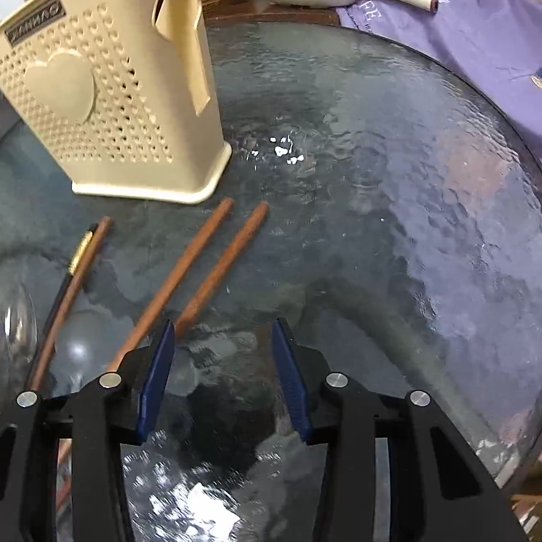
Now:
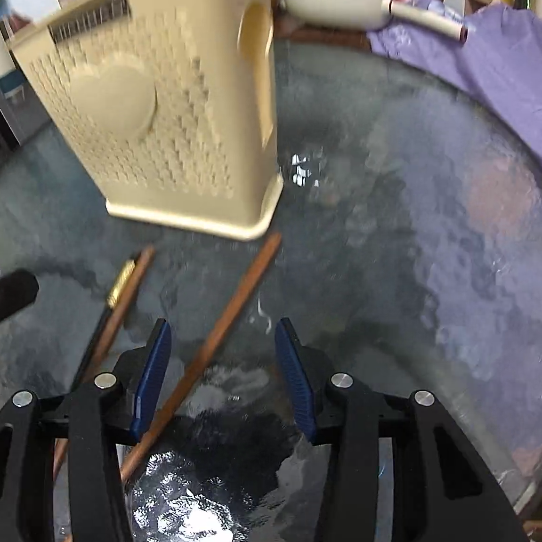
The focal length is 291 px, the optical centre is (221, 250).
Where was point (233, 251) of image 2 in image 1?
[182, 214]
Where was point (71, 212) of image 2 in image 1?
[42, 196]
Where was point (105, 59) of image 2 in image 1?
[50, 54]
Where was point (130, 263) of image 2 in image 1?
[88, 234]
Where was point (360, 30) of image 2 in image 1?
[329, 6]
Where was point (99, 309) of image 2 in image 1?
[61, 277]
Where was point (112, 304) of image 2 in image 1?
[72, 272]
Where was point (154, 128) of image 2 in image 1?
[98, 110]
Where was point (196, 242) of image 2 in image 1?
[149, 212]
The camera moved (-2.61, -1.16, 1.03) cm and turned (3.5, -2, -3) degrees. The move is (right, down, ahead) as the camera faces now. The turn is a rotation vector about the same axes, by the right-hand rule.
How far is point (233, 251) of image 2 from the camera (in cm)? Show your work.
Same point in image 1: (182, 214)
Lens distortion: small
Corrected for the turn = (182, 214) rotated by (-3.5, 2, 3) degrees = (194, 230)
Shift in x = 194 − 233 = -39 px
Pixels from centre = 194 − 221 = -27 px
Depth = (focal length × move right − pixels from centre × move ahead) ÷ shift = (291 × (-2.61) − (-27) × 1.03) ÷ (-39) = (-759.51 − (-27.81)) ÷ (-39) = -731.7 ÷ (-39) = 18.8 cm
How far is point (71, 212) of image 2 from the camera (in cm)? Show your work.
Same point in image 1: (42, 196)
Lens distortion: too large to triangulate
Depth ≈ 24.1 cm
